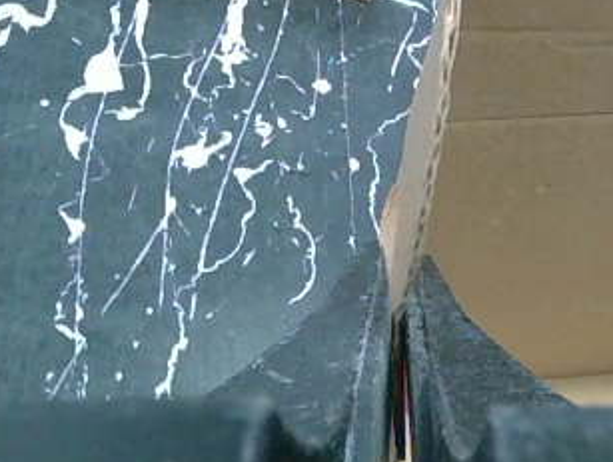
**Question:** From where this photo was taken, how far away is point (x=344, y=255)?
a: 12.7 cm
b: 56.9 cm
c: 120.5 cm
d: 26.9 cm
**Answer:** d

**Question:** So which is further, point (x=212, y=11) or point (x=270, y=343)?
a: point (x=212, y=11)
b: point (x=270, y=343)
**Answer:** a

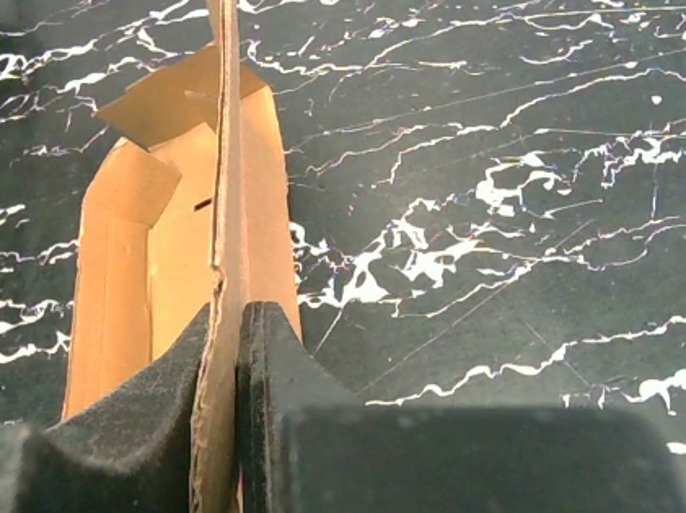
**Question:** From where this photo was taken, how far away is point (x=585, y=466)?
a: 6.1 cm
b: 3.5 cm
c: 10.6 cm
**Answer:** b

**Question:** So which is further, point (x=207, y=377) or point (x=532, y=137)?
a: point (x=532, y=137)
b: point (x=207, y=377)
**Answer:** a

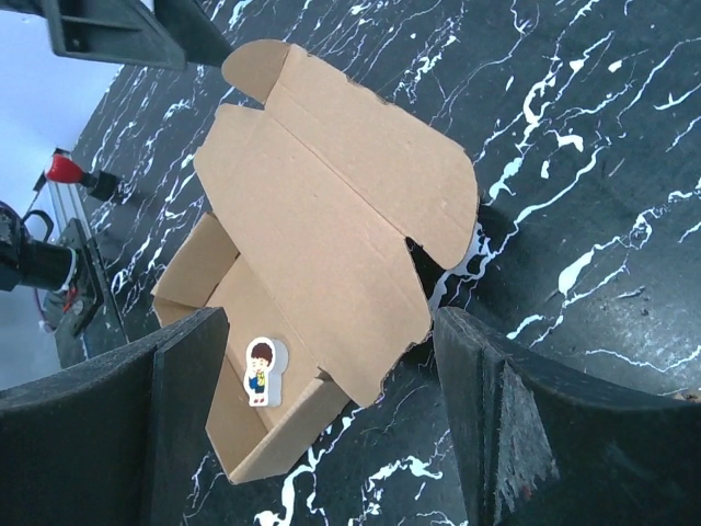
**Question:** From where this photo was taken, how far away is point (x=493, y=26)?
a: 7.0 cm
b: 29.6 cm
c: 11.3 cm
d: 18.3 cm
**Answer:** b

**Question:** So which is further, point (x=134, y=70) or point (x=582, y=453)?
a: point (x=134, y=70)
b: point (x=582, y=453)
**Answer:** a

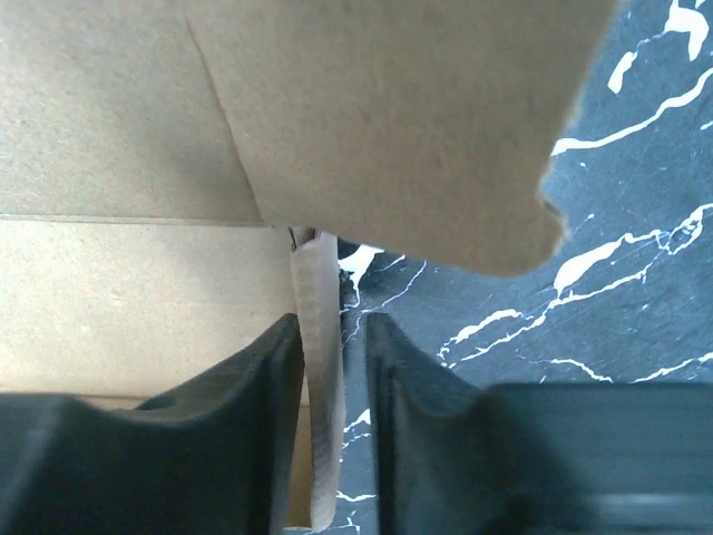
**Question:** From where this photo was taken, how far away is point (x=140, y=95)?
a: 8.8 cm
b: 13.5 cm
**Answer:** b

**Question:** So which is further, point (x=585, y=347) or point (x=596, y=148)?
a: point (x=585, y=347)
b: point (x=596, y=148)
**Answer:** a

